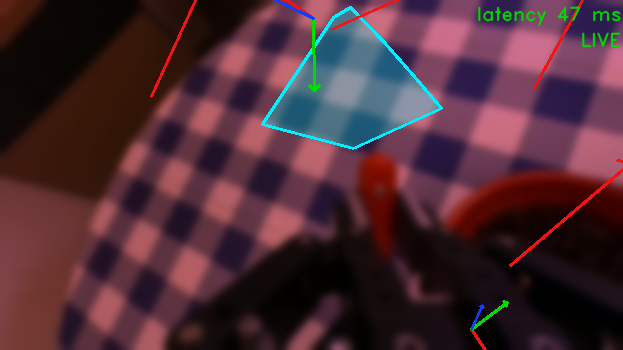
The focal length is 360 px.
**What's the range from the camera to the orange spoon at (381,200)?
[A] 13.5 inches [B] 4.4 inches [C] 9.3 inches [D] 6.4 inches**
[D] 6.4 inches

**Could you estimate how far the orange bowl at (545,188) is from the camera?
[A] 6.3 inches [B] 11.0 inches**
[B] 11.0 inches

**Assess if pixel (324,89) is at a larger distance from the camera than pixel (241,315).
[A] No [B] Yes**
[B] Yes

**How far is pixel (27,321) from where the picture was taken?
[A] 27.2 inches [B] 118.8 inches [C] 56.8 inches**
[A] 27.2 inches

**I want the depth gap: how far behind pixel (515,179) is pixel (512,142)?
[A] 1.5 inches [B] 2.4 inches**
[B] 2.4 inches

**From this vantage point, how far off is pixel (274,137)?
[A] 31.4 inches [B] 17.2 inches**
[B] 17.2 inches

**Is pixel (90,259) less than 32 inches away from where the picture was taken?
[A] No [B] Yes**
[B] Yes

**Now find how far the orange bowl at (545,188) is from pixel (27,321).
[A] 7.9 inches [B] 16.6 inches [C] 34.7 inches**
[C] 34.7 inches

